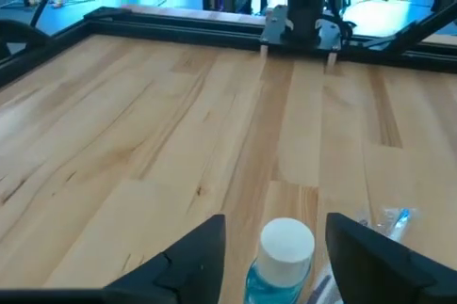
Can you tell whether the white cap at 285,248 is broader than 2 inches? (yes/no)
No.
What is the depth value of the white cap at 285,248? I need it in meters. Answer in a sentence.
From the lens, the white cap at 285,248 is about 0.124 meters away.
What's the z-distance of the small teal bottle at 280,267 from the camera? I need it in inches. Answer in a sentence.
The estimated depth of the small teal bottle at 280,267 from the camera is 4.9 inches.
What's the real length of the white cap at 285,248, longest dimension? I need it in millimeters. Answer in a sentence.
Taking its longest dimension, the white cap at 285,248 measures about 30 millimeters.
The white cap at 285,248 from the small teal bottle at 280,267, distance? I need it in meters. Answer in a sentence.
The distance of the white cap at 285,248 from the small teal bottle at 280,267 is about 0.008 meters.
